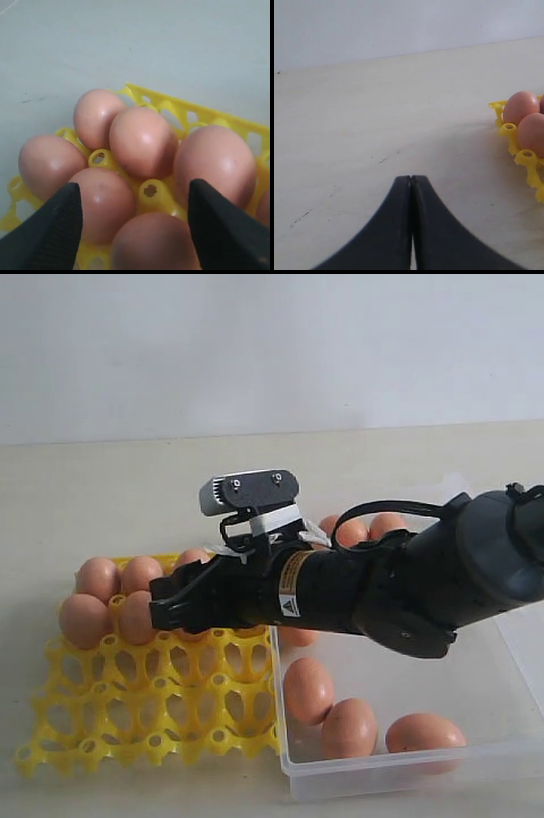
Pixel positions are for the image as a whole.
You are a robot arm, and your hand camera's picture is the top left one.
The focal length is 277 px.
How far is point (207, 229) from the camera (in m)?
0.10
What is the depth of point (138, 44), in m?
0.35
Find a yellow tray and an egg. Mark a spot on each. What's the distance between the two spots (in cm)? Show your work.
Yellow tray: pixel (204, 115), depth ≈ 19.5 cm
Egg: pixel (151, 242), depth ≈ 11.4 cm
Offset in the image plane ≈ 7.0 cm
Depth offset = 19.5 - 11.4 = 8.1 cm
Straight-line distance = √(offset in the image plane² + depth offset²) = √(7.0² + 8.1²) = 10.7 cm
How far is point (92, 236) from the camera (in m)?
0.14
